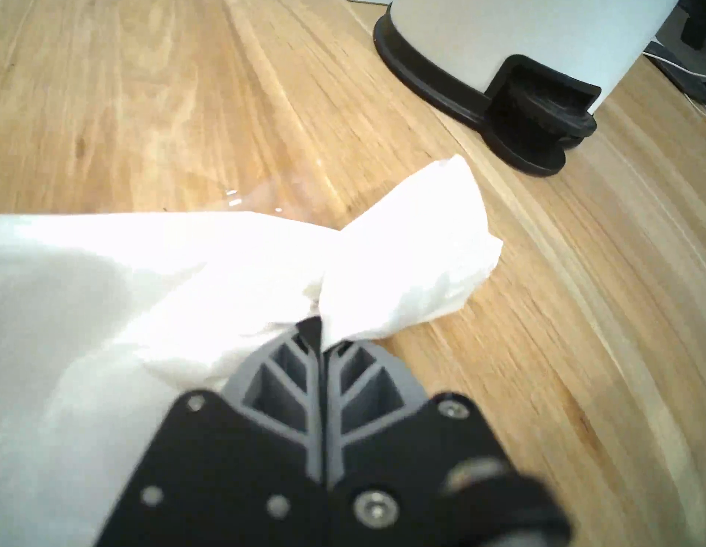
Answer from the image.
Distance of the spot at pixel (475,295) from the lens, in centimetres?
about 15.0 centimetres
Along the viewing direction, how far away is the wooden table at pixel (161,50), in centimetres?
about 17.1 centimetres
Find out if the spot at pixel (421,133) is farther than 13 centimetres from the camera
yes
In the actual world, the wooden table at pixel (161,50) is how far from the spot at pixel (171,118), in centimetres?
about 6.1 centimetres
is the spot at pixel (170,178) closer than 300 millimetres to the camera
yes
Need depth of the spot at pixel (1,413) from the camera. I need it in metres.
about 0.078 metres
